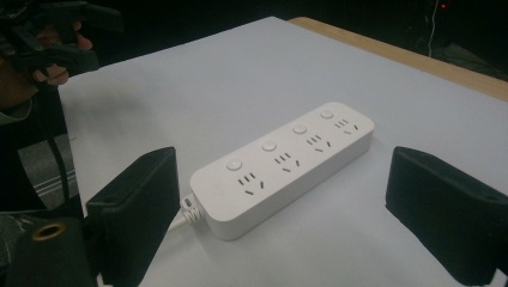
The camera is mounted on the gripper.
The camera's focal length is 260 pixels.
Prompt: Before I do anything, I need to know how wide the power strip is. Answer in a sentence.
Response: To fit around the power strip, the fingers should spread 0.071 meters.

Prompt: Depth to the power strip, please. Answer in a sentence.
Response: The depth of the power strip is 0.232 meters.

